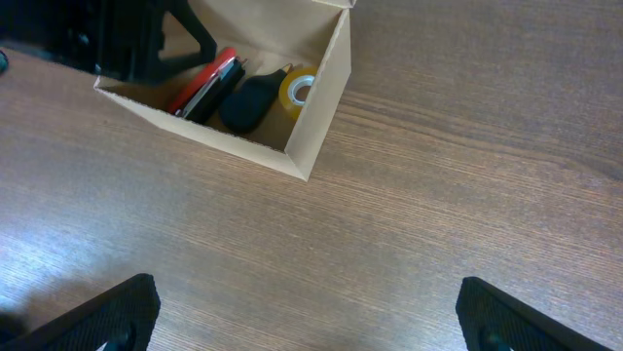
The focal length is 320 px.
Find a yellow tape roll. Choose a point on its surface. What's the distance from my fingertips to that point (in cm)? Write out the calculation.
Where the fingertips would meet: at (308, 290), depth ≈ 9.5 cm
Yellow tape roll: at (299, 79), depth ≈ 34.1 cm
Forward = object depth - fingertip depth = 34.1 - 9.5 = 24.6 cm
Right of the fingertips ≈ -1.0 cm
Down from the fingertips ≈ -13.7 cm
Straight-line distance = sqrt(forward^2 + right^2 + down^2) = sqrt(24.6^2 + (-1.0)^2 + (-13.7)^2) = 28.2 cm
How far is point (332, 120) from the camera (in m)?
0.346
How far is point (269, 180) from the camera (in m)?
0.342
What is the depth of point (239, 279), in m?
0.324
